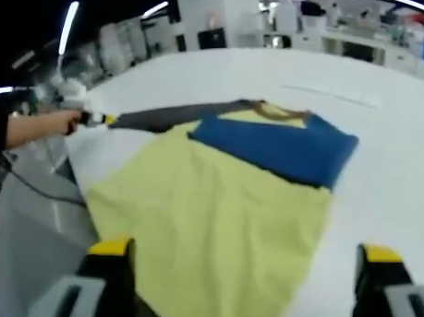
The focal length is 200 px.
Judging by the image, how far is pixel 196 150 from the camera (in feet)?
1.12

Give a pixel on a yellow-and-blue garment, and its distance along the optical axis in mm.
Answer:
(216, 220), 230 mm

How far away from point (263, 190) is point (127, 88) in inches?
35.86

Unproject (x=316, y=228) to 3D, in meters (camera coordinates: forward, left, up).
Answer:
(0.186, -0.114, -0.081)

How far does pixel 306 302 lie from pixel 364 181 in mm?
179

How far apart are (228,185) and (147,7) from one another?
5.74 m

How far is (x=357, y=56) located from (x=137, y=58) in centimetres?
537.1

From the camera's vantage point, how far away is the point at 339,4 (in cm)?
292.7

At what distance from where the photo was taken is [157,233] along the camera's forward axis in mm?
238

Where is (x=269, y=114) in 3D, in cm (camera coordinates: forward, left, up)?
(39.2, -12.0, 9.3)

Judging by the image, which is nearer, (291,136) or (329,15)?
(291,136)

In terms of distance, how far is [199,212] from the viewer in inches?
9.77

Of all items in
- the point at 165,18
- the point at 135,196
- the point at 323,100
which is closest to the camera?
the point at 135,196

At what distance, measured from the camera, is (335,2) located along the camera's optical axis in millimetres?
2965

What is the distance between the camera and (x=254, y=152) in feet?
1.00

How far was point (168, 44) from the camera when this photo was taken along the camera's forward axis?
173.36 inches

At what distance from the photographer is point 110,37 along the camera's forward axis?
13.362ft

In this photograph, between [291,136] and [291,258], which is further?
[291,136]
